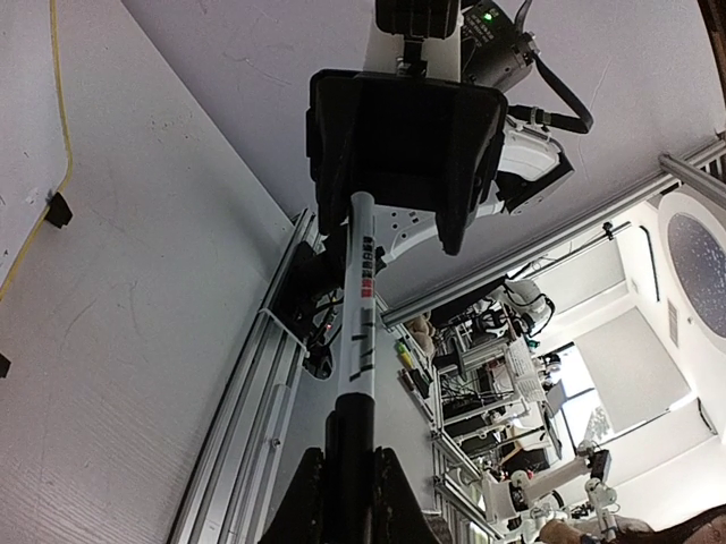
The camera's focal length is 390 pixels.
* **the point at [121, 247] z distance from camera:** 35.7 cm
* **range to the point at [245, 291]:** 51.4 cm
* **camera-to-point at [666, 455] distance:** 300.8 cm
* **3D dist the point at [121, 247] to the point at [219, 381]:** 18.0 cm
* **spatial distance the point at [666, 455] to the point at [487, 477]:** 415.0 cm
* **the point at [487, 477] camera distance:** 89.0 cm
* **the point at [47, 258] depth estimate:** 27.1 cm
